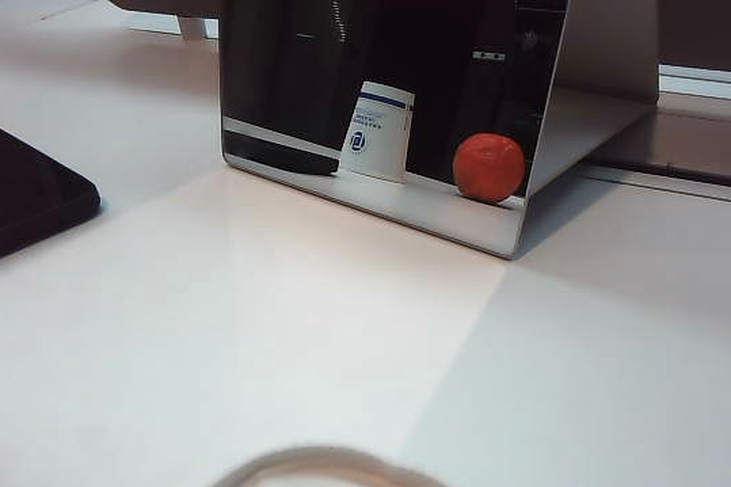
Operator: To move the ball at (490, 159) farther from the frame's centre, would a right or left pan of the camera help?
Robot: left
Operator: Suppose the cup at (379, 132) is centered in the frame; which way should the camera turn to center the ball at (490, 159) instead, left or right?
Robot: right
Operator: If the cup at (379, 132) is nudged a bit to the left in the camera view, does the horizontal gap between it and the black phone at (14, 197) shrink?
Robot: yes
